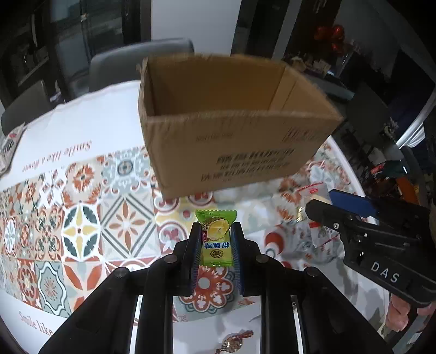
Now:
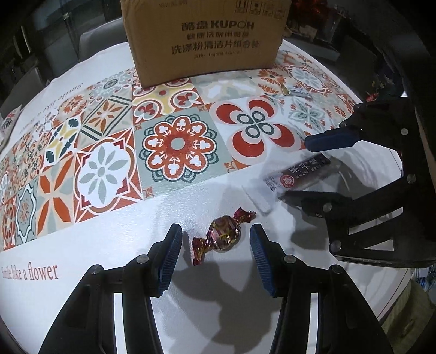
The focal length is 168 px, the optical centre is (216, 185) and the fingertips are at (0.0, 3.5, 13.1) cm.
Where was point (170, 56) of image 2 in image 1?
[198, 181]
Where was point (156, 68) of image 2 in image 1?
[180, 187]
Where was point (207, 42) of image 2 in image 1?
[240, 170]
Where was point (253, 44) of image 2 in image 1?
[284, 164]
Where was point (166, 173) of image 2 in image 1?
[196, 306]
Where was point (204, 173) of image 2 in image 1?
[223, 308]
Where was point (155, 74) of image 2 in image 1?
[179, 193]
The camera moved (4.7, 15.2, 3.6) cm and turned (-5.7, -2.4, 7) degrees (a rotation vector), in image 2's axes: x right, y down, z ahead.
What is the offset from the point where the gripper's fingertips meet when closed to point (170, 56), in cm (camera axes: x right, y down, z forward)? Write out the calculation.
In image 1: (198, 181)
Lens distortion: too large to triangulate
Estimated depth: about 17.1 cm
Right of the camera: about -6.1 cm
Down from the camera: about -17.5 cm
From the fingertips = (right, down, depth) - fingertips = (-6.1, -17.5, 17.1) - (0.0, 3.5, 13.1) = (-6.1, -21.0, 4.0) cm
Between the fingers? no
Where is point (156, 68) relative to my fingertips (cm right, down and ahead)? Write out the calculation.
In image 1: (180, 187)
Lens distortion: too large to triangulate
Estimated depth: about 18.1 cm
Right of the camera: about -8.3 cm
Down from the camera: about -16.3 cm
From the fingertips = (right, down, depth) - fingertips = (-8.3, -16.3, 18.1) - (0.0, 3.5, 13.1) = (-8.3, -19.8, 5.0) cm
Between the fingers? no
